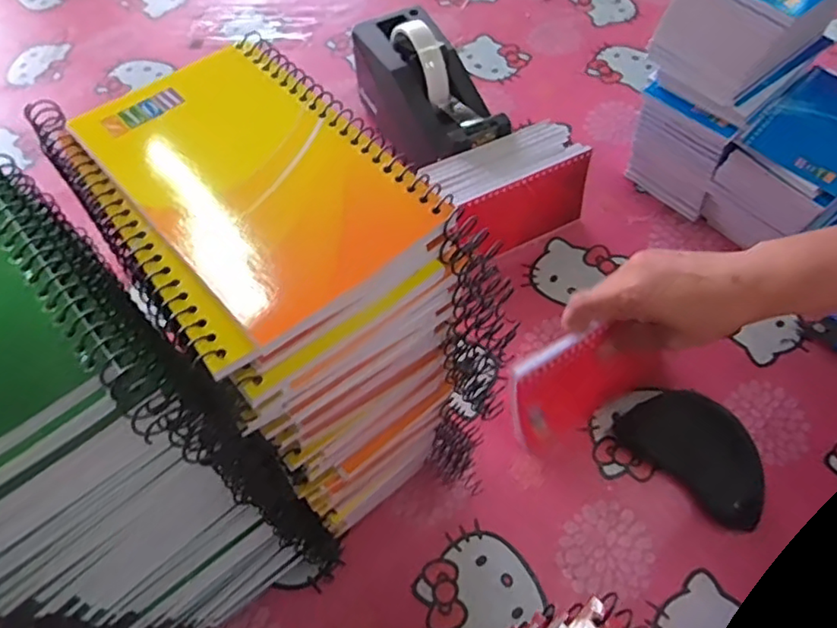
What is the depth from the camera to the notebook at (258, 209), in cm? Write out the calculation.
Edges: (177, 69), (334, 313)
Physical span across the view: about 10.5 cm
Span in the image = sqrt((334 - 177)^2 + (313 - 69)^2) = 290 px
Focal length: about 600 px
Distance = focal length * physical span / span in the image = 600 * 10.5 / 290 = 21.7 cm
